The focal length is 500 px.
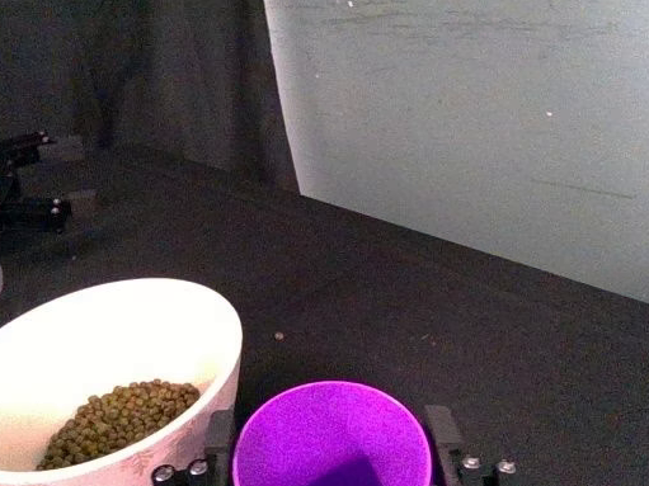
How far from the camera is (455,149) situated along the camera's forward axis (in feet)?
2.441

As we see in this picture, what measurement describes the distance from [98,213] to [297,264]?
287mm

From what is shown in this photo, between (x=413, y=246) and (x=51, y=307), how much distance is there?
0.292 m

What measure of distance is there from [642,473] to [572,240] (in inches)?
18.97

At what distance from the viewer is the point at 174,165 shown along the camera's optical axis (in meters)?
0.705

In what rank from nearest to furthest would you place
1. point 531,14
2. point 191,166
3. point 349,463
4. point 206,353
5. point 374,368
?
point 349,463 → point 206,353 → point 374,368 → point 531,14 → point 191,166

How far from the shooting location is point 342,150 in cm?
90.6

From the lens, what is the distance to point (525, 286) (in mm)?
381

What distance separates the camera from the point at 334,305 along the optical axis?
15.05 inches

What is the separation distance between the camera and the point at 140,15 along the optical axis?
2.617 ft

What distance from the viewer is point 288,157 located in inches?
34.50

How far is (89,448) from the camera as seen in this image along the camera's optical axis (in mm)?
243

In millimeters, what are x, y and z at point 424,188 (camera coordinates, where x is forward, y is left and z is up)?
(810, -159, 87)

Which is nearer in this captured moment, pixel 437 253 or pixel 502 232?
pixel 437 253

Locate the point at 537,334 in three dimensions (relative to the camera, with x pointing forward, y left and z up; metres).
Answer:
(0.334, -0.139, -0.060)

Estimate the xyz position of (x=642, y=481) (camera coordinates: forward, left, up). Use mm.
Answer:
(240, -147, -111)

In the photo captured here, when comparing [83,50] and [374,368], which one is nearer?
[374,368]

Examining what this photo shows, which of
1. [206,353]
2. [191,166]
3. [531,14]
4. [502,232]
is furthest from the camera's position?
[502,232]

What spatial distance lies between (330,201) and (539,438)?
0.747 meters

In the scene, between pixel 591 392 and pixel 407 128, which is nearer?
pixel 591 392

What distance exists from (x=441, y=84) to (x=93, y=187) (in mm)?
505

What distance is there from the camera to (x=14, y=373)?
0.240 metres

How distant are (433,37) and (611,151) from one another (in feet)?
0.896
